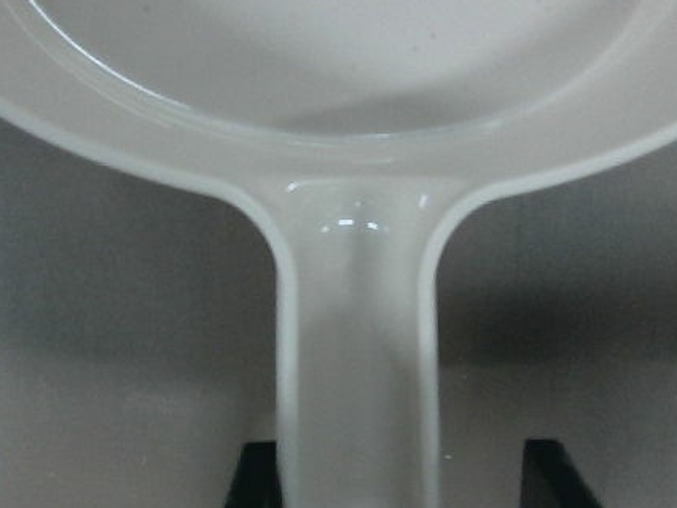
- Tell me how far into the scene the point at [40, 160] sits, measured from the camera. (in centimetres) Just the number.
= 21
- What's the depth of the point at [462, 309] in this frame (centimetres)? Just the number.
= 21
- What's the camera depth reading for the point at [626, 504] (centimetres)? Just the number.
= 22
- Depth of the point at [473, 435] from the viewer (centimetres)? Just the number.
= 22
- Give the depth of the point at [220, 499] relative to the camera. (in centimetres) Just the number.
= 22
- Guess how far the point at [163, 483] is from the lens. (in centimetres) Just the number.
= 22
